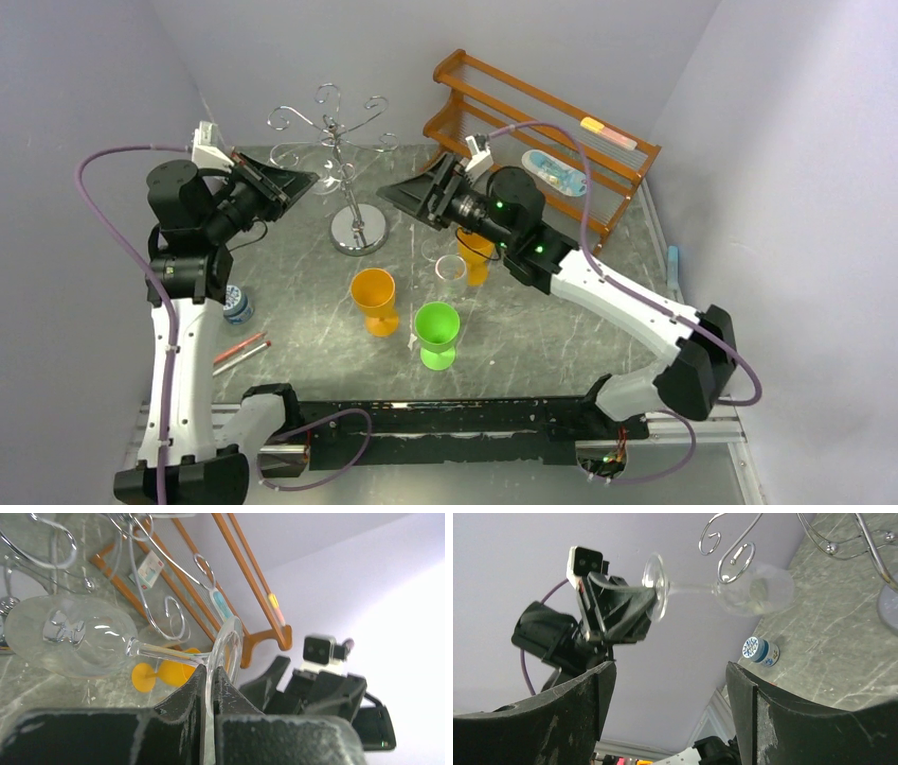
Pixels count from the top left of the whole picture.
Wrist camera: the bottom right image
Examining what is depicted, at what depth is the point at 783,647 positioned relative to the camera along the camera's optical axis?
0.578 metres

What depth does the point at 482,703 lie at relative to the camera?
0.636 metres

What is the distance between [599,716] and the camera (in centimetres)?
11.7

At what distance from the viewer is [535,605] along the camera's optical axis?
321 mm

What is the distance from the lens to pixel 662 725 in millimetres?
788

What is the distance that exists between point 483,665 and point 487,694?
9.0cm

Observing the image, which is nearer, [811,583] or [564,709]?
[564,709]

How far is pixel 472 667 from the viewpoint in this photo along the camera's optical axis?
60.2 centimetres

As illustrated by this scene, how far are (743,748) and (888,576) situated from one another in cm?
32.1

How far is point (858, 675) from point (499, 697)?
869 mm

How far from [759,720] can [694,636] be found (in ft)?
2.030

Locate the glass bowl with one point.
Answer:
[754, 589]

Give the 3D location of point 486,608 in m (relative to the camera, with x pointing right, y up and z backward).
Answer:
(-0.488, 0.075, -0.567)

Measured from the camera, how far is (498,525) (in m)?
0.519

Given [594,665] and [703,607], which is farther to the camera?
[703,607]

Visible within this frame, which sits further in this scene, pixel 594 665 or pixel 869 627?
pixel 869 627

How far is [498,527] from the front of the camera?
52.1cm

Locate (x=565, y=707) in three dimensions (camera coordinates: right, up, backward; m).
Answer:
(-0.042, -0.025, -0.082)
